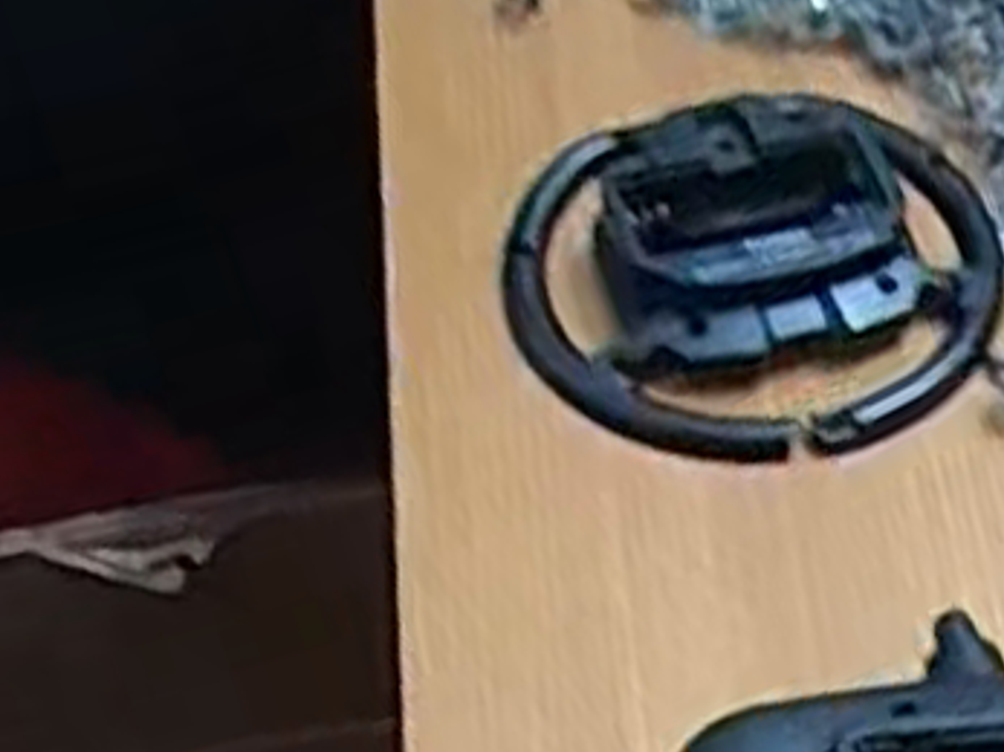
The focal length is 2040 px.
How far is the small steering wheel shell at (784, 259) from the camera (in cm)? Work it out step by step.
Edge pixels: (500, 280), (1003, 280)
Physical size: about 10.5 cm
Apparent size = 1003 - 500 = 503 px
Distance = focal length * physical size / apparent size = 2040 * 10.5 / 503 = 42.6 cm
